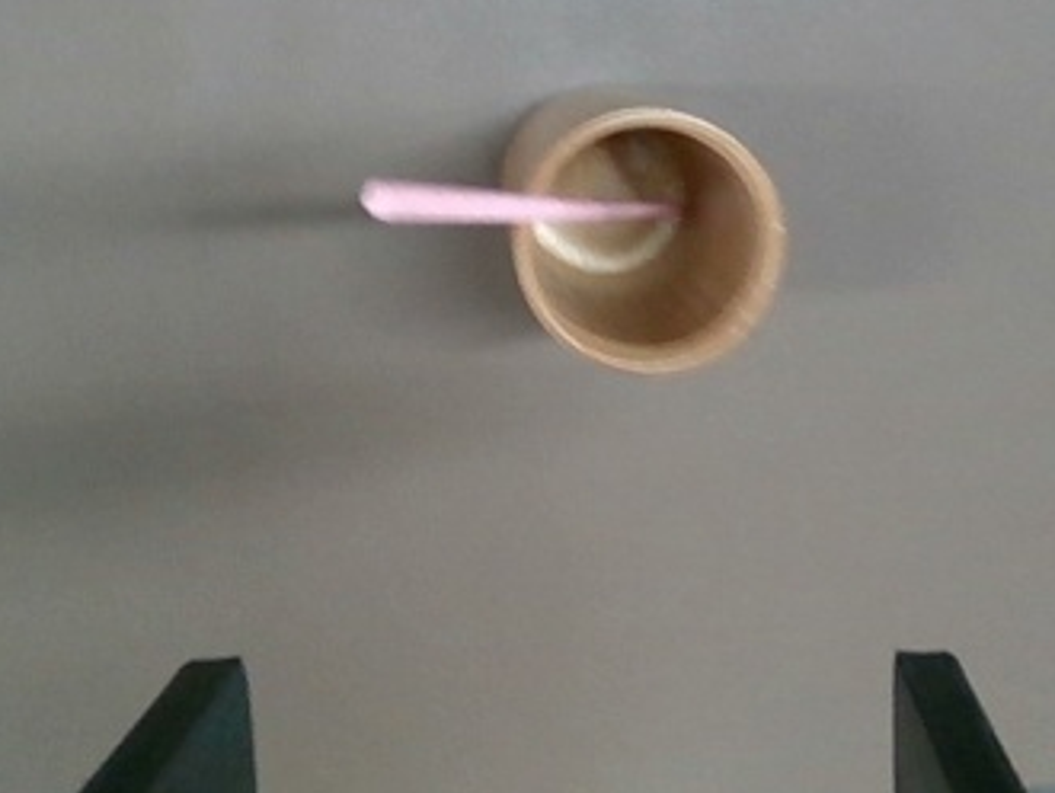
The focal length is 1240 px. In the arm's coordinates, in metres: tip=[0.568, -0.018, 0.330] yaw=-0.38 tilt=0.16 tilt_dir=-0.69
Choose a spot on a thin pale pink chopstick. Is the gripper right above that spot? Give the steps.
Thin pale pink chopstick: pixel (513, 203)
Where the gripper would land: (489, 254)
Offset right in the picture ~ 0.004 m
Offset up in the picture ~ 0.036 m
Picture right, in the arm's axes = (cos(yaw), sin(yaw)) = (cos(-0.38), sin(-0.38)) = (0.929, -0.371)
Picture up, in the arm's axes = (-sin(yaw), cos(yaw)) = (0.371, 0.929)
Move = offset right * picture right + offset up * picture up = 0.004 * (0.929, -0.371) + 0.036 * (0.371, 0.929) = (0.017, 0.032) m
New position = tip + move = (0.568, -0.018) + (0.017, 0.032) = (0.585, 0.014) m
Length of the move = sqrt(0.017**2 + 0.032**2) = 0.036 m
Lined up (within 0.02 m)? 0.036 >= 0.02, so no
